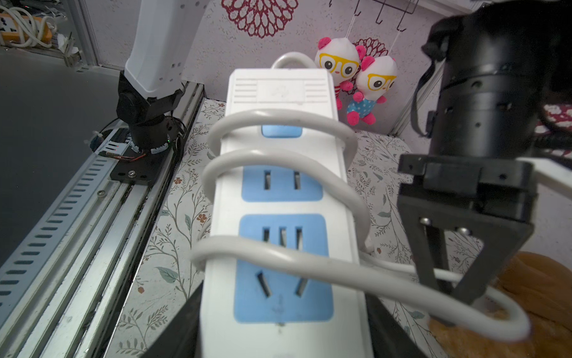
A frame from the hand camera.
[request] What's the distance to the surface at <149, 289> from the camera position?
A. 126.5 cm
B. 28.5 cm
C. 266.3 cm
D. 60.0 cm
[reply] B
[request] Distance of the surface at <484, 258> relative to the surface at <92, 209>?
A. 25.0 cm
B. 46.9 cm
[reply] B
[request] What is the depth value of the surface at <66, 79>?
A. 111.9 cm
B. 52.0 cm
C. 11.2 cm
D. 24.2 cm
[reply] B
[request] What's the difference between how far the surface at <92, 209> is and how far the surface at <484, 258> is from the camera?
A. 18.8 cm
B. 11.2 cm
[reply] A
[request] how far apart the surface at <66, 79> and the surface at <460, 172>
A. 20.8 cm
B. 79.9 cm
C. 32.6 cm
D. 51.0 cm
[reply] B
[request] How far is the surface at <460, 172> from me, looking through this camera?
A. 22.4 cm
B. 14.0 cm
C. 8.7 cm
D. 5.4 cm
[reply] B
